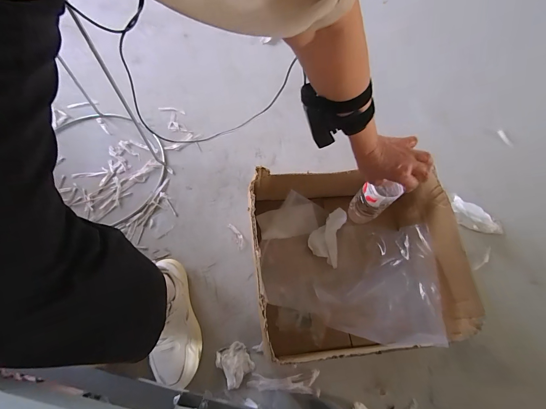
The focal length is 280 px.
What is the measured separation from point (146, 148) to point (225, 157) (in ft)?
0.694

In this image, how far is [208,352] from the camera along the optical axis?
0.567 metres

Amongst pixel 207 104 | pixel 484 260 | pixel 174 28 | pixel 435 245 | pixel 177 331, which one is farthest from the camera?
pixel 174 28

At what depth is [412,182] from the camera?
0.477 metres

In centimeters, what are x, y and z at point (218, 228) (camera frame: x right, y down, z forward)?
(-13.5, 6.0, 69.0)

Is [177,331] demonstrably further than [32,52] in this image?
Yes

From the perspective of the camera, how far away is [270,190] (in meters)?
0.632

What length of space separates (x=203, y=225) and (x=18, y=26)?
0.505m

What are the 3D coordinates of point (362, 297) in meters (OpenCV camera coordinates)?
(0.191, 0.199, 0.595)

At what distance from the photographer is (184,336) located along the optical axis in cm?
52.6

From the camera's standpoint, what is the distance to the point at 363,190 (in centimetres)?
61.1

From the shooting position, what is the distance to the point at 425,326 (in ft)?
1.715

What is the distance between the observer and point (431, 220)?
2.005 feet

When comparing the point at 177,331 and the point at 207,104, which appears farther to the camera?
the point at 207,104

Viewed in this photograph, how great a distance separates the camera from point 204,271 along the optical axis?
64.3 centimetres

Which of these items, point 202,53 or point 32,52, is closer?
point 32,52

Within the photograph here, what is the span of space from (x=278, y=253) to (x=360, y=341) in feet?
0.832

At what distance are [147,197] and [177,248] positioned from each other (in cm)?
16.0

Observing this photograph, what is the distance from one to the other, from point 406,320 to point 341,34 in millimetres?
506

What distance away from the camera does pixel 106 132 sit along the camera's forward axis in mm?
769

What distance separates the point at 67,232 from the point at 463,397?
737 mm

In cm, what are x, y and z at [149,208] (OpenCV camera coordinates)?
(-30.6, 1.0, 69.6)

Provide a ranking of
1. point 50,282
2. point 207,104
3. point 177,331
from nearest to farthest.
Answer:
point 50,282
point 177,331
point 207,104
